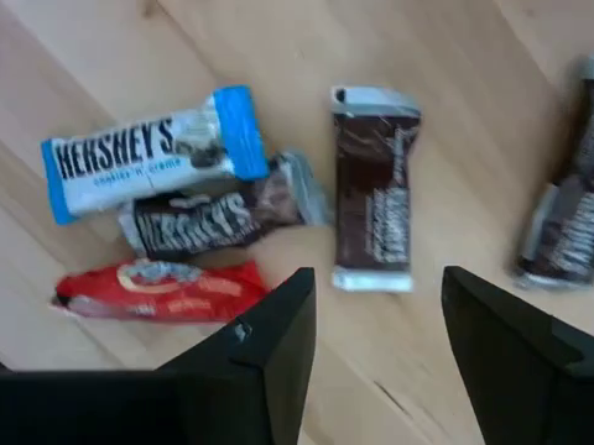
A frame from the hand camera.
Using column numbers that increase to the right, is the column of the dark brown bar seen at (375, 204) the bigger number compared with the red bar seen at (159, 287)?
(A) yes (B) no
A

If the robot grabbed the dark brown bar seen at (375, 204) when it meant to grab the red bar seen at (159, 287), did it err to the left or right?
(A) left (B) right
B

